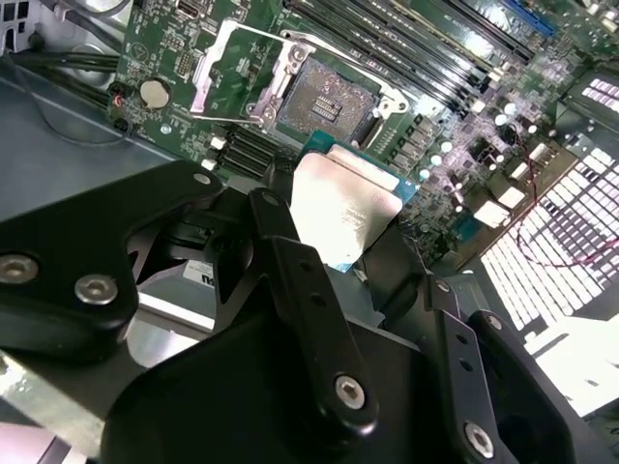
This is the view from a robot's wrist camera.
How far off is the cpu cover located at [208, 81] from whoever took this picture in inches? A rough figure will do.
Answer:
9 inches
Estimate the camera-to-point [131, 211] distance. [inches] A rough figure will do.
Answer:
3 inches
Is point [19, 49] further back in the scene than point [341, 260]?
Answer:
yes
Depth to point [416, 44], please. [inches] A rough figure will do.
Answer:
10 inches
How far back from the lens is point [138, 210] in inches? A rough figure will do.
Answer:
3 inches
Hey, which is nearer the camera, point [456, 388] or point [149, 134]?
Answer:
point [456, 388]
